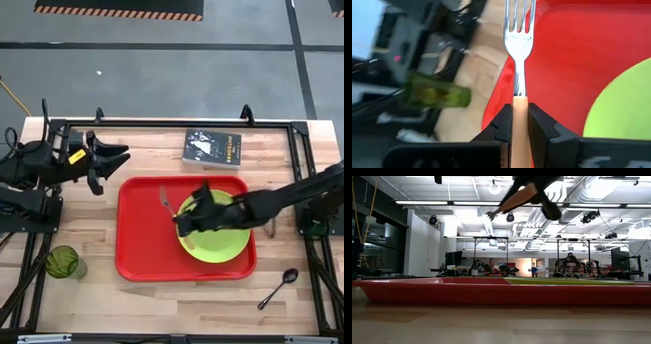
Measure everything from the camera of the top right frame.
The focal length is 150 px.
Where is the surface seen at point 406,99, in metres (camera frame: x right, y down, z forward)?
(-0.235, 0.036, 0.359)

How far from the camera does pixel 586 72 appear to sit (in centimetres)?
24.6

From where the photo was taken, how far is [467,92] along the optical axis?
45.8 centimetres

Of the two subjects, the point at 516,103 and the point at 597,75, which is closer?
the point at 516,103

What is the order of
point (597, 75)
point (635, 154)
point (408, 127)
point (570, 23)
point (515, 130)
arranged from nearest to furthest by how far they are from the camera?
point (635, 154)
point (515, 130)
point (597, 75)
point (570, 23)
point (408, 127)

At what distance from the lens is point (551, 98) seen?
27.9 cm

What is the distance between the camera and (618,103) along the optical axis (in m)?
0.193

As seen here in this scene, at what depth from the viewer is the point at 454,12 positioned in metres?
0.495

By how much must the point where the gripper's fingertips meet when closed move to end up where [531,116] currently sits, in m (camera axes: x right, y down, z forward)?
(0.004, 0.000, -0.023)

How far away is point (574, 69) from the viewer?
260mm

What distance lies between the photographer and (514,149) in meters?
0.087

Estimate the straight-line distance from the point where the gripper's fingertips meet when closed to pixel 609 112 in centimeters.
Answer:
15.5

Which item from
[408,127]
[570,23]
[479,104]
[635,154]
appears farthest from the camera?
[408,127]

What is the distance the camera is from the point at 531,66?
32.1 centimetres

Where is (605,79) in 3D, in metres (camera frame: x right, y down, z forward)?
(0.151, -0.007, 0.226)

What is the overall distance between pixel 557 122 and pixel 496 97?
0.923ft

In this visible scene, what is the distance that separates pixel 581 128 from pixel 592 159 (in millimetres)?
229

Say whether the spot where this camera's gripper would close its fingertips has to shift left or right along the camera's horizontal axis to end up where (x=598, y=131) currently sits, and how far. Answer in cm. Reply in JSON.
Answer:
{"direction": "right", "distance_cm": 11.3}

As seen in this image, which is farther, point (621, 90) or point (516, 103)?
point (621, 90)

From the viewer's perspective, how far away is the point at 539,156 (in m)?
0.068

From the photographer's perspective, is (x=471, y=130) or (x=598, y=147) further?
(x=471, y=130)

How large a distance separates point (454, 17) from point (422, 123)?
39.5 cm

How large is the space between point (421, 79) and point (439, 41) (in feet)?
1.276

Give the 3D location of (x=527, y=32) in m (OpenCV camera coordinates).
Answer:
(0.018, -0.042, 0.122)

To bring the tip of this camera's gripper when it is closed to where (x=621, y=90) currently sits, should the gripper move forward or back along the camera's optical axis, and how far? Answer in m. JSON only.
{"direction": "forward", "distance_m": 0.082}

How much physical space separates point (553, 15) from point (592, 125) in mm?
222

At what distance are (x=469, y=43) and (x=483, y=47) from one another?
7.8 centimetres
